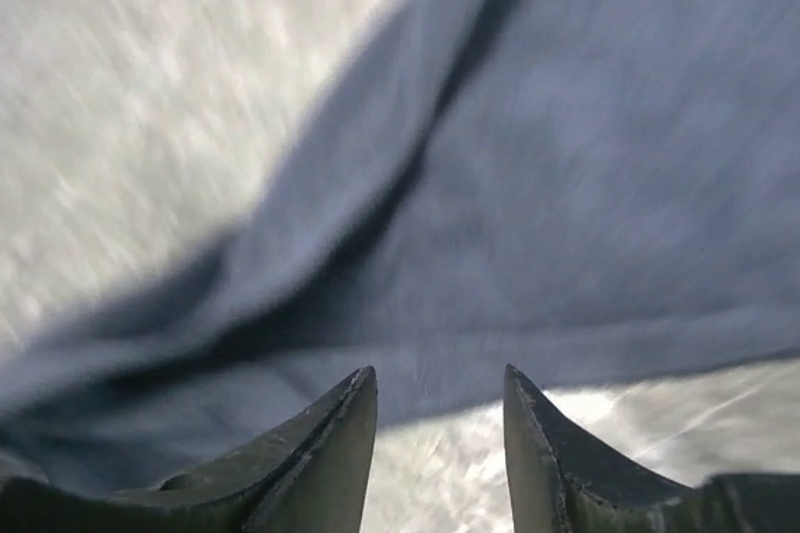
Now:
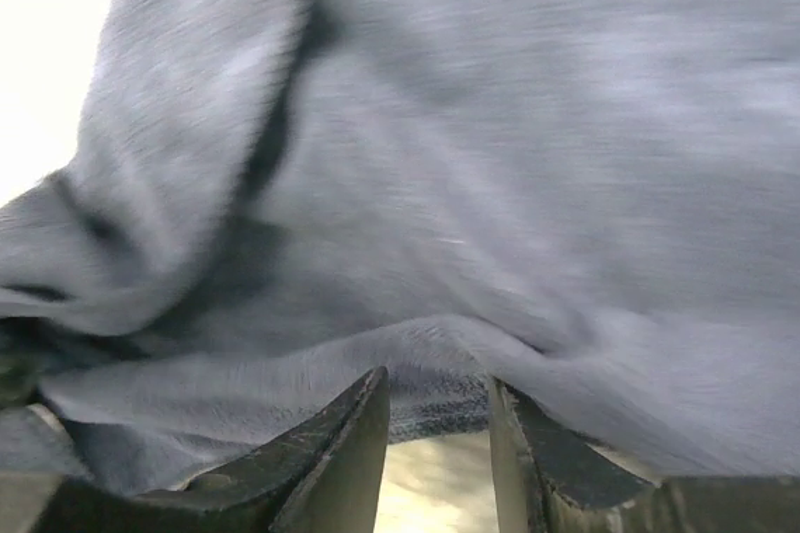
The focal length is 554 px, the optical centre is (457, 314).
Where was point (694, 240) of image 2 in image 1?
[628, 293]
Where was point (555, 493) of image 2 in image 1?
on the gripper
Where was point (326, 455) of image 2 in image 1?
on the gripper
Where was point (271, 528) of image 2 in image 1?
on the gripper
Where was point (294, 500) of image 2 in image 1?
on the gripper
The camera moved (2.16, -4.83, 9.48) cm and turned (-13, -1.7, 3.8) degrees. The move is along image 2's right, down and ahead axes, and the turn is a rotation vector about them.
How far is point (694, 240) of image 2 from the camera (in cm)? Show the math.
Match in image 1: (628, 293)
Lens distortion: small
Corrected for the turn = (628, 293) rotated by (13, 1.7, -3.8) degrees = (647, 150)
Shift in y = 150 - 240 = -90 px
Pixels from centre = 150 - 314 = -164 px
Depth = (focal length · move down - pixels from centre · move ahead) / shift = (554 · (-4.83) - (-164) · 9.48) / (-90) = (-2675.82 - (-1554.72)) / (-90) = -1121.1 / (-90) = 12.5 cm
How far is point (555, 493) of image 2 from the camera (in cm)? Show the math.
Match in image 1: it moves with the camera, so can't triangulate
Depth ≈ 6.9 cm
